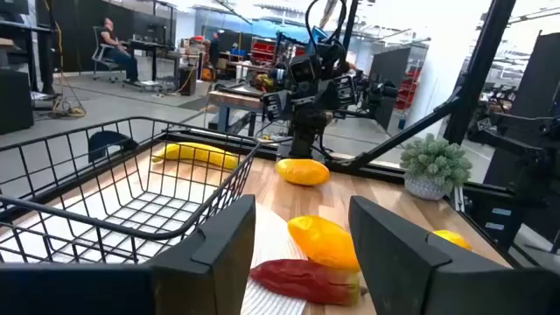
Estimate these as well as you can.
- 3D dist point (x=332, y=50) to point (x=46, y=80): 15.6 ft
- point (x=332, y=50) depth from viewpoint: 1.9 ft
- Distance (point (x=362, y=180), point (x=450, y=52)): 14.3 ft
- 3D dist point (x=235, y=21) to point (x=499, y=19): 15.2 ft
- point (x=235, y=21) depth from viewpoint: 15.1 ft
